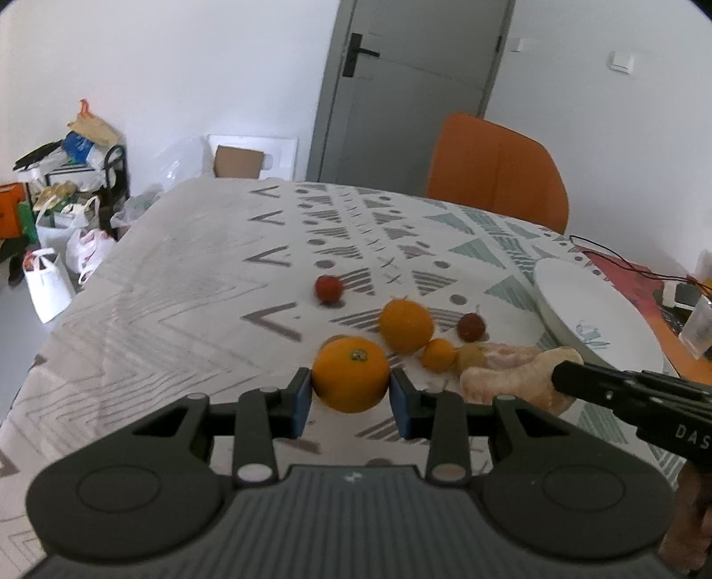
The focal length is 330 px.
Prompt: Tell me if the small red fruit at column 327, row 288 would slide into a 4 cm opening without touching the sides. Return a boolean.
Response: True

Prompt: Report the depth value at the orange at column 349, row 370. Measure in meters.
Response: Somewhere near 0.136 m.

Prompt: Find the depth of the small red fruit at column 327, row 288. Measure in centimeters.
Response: Somewhere near 25.8 cm.

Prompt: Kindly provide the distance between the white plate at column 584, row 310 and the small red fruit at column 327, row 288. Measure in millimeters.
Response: approx 317 mm

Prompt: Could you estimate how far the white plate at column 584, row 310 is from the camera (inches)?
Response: Close to 13.3 in.

